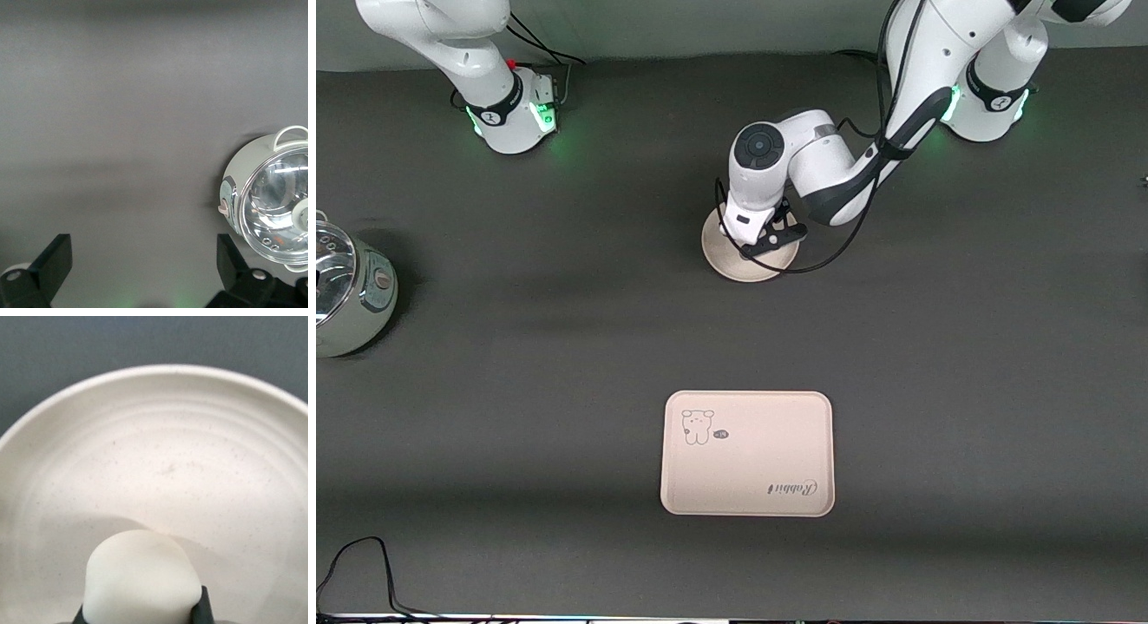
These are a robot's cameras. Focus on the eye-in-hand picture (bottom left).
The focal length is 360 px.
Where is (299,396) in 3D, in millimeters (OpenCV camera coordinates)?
(67, -34, 163)

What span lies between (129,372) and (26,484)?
0.242ft

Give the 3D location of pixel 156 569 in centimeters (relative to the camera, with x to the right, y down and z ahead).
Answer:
(0.1, 3.8, 13.7)

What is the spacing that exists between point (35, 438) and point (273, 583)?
0.137 metres

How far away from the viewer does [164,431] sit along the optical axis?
0.544 ft

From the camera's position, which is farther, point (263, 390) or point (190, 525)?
point (190, 525)

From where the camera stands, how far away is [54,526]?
18.0 cm

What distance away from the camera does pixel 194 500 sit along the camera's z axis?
0.572 feet

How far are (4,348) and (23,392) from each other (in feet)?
0.067

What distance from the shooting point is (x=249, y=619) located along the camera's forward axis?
188 mm

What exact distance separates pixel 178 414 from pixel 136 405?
0.062 ft

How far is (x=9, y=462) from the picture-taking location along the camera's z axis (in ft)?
0.532

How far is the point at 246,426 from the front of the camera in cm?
16.2

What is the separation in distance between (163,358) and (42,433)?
0.064 metres

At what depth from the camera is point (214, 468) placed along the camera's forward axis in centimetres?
17.0

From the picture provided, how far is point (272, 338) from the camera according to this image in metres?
0.158

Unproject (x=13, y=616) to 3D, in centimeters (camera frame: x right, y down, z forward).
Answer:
(-7.1, 7.5, 18.2)

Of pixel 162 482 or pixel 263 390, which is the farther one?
pixel 162 482

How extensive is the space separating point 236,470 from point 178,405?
4.2 centimetres

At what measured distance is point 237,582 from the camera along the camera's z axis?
0.184 meters
